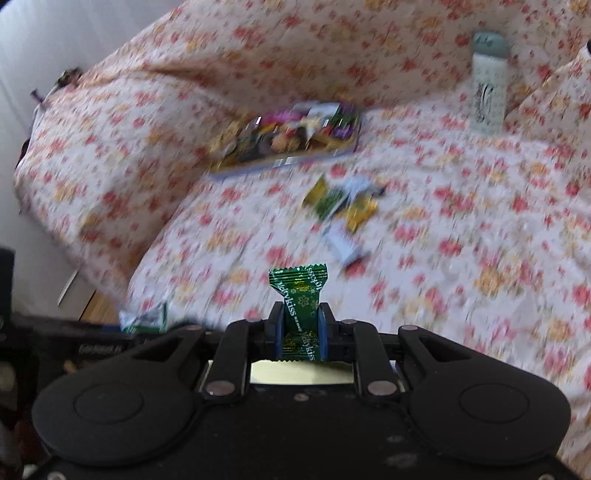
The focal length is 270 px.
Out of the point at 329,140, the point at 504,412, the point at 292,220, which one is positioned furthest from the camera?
the point at 329,140

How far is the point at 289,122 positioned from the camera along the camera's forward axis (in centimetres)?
50.8

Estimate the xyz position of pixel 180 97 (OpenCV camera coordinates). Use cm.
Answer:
(-28.4, -33.4, 52.6)

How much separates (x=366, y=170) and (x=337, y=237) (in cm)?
14.5

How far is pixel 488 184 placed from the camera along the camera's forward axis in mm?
308

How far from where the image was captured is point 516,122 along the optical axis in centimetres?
35.3

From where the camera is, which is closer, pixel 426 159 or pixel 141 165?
pixel 426 159

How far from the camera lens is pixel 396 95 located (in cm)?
49.0

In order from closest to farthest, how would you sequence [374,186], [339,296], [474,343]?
[474,343] → [339,296] → [374,186]

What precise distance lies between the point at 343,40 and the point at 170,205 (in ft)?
1.612

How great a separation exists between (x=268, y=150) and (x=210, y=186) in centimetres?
15.8

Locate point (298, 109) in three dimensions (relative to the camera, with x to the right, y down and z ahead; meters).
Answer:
(-0.011, -0.276, 0.528)

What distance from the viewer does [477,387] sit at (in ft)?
0.160

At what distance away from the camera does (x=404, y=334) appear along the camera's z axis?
3.30 inches

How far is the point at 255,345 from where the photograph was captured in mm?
91

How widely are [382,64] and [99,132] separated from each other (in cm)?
59.0

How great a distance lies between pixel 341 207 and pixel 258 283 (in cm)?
15.1

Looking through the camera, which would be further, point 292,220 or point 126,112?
point 126,112

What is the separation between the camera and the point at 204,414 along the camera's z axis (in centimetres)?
4.7

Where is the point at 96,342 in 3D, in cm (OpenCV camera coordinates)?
(-14.3, 6.9, 14.2)

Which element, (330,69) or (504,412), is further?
(330,69)

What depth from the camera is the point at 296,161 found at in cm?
45.5

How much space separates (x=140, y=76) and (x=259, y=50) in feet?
1.068
